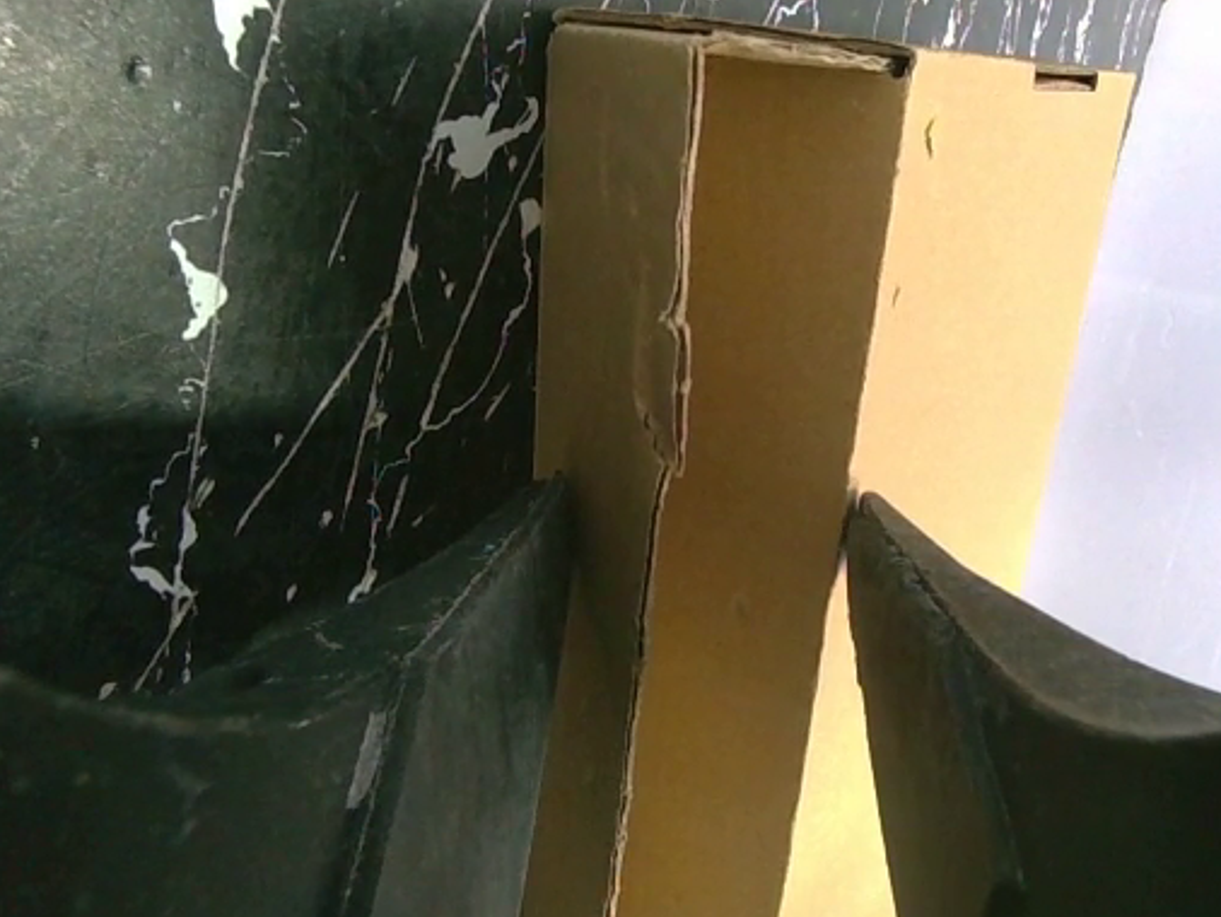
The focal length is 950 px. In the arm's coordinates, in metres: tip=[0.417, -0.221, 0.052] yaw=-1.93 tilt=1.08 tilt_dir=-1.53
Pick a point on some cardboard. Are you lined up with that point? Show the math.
Cardboard: at (780, 288)
Going straight down, the gripper lands at: (702, 510)
Error right in the picture ≈ 0.006 m
Error up in the picture ≈ 0.038 m
Picture right, in the arm's axes = (cos(yaw), sin(yaw)) = (cos(-1.93), sin(-1.93)) = (-0.352, -0.936)
Picture up, in the arm's axes = (-sin(yaw), cos(yaw)) = (0.936, -0.352)
Move = error right × picture right + error up × picture up = 0.006 × (-0.352, -0.936) + 0.038 × (0.936, -0.352) = (0.033, -0.019) m
New position = tip + move = (0.417, -0.221) + (0.033, -0.019) = (0.450, -0.240) m
Distance to move = √(0.033² + (-0.019)²) = 0.038 m
Lined up (within 0.02 m)? 0.038 ≥ 0.02, so no
